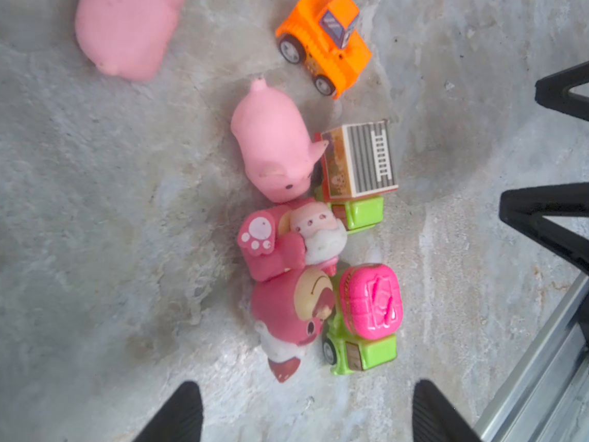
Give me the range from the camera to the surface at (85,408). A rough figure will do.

approx. 14 cm

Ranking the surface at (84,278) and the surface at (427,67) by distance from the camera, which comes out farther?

the surface at (427,67)

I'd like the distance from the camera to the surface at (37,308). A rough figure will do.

approx. 13 cm

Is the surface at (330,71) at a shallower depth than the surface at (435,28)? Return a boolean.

true

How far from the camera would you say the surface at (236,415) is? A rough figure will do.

approx. 16 cm

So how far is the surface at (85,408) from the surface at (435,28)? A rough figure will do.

approx. 26 cm

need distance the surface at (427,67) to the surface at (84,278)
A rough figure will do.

approx. 21 cm

